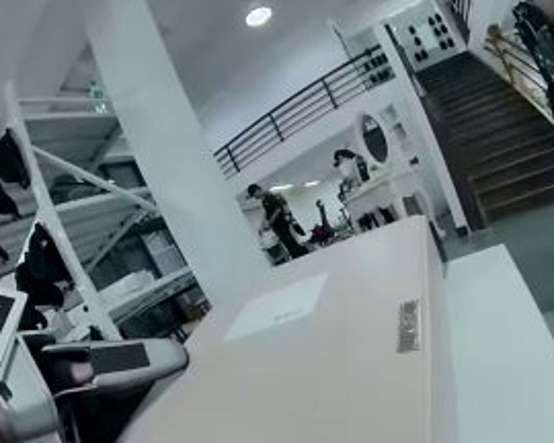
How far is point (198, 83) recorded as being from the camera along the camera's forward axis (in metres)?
7.818

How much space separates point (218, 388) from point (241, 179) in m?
7.988

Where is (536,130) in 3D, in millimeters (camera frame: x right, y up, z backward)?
(2931, 1296, -2954)

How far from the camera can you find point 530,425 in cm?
12.7

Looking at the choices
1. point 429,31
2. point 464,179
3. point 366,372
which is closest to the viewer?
point 366,372

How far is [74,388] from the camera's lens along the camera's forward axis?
0.188 metres

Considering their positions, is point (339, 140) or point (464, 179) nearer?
point (464, 179)

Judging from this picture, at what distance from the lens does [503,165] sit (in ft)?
9.653

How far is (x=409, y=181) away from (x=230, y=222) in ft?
7.031

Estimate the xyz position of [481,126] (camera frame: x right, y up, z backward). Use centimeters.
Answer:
(261.9, 143.8, -367.7)

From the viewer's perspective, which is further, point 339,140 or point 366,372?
point 339,140

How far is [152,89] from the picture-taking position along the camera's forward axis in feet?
4.852

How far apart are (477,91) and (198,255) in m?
5.048

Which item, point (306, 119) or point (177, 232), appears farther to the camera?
point (306, 119)

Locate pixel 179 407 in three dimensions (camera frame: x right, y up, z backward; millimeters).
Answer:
(-69, -115, -179)

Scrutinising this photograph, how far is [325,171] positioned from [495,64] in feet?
13.826

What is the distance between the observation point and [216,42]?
7413 mm

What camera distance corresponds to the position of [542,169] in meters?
2.545

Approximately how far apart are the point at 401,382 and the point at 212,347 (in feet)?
0.426

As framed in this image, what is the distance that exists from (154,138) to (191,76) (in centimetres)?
725.3

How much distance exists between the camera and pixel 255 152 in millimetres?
7997

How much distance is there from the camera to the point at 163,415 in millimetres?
182

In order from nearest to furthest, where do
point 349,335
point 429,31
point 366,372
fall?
point 366,372 < point 349,335 < point 429,31
